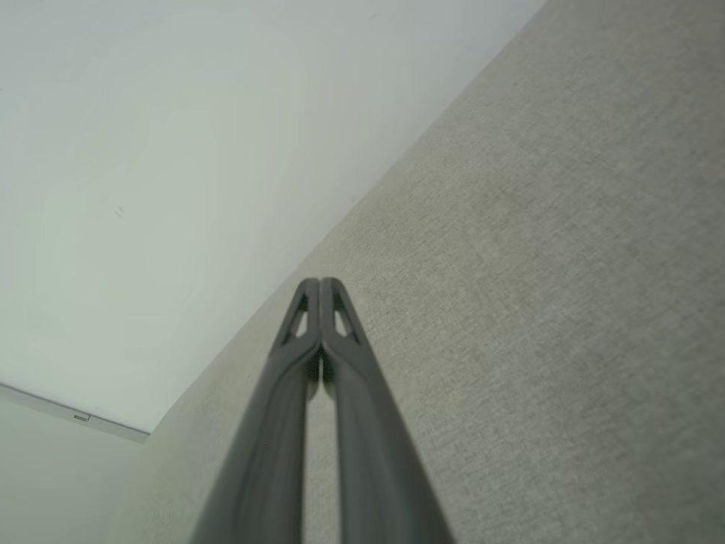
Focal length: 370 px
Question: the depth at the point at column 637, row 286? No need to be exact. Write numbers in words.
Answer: seventeen centimetres

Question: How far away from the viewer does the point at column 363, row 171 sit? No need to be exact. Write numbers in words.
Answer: sixty-two centimetres

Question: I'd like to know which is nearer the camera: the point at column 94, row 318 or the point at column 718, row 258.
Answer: the point at column 718, row 258

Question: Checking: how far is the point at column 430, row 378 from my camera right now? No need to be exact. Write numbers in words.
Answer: twenty-two centimetres

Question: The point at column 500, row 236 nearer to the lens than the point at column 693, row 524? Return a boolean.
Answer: false

